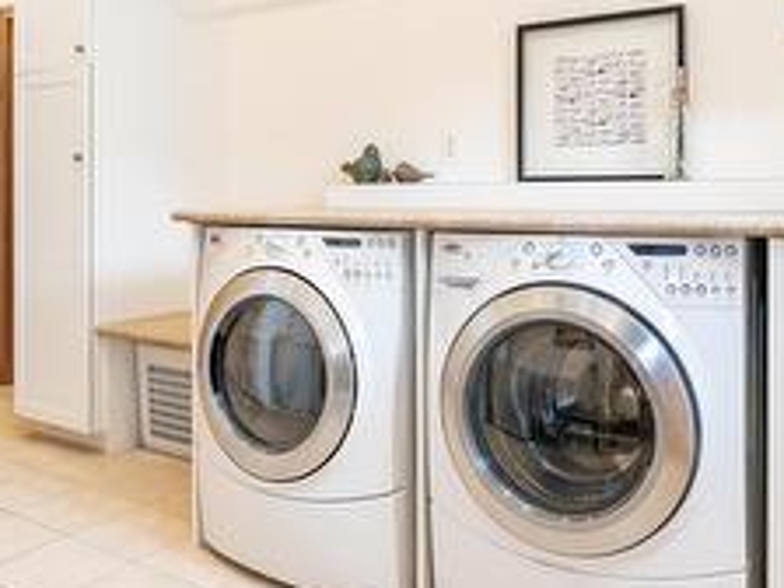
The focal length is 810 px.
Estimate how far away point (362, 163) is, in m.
2.826
